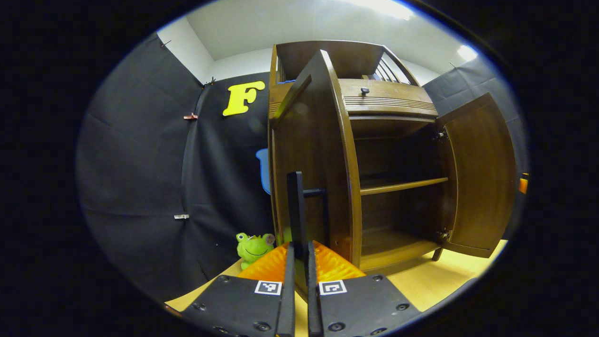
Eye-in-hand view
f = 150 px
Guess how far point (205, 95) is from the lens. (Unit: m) Approximately 0.891 m.
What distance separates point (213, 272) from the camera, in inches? Approximately 27.0 in.
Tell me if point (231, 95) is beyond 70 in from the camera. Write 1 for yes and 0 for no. 0
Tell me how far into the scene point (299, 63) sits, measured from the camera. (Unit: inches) Approximately 26.2 in.
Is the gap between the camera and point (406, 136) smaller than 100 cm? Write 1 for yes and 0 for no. 1
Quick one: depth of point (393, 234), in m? Approximately 0.567 m.
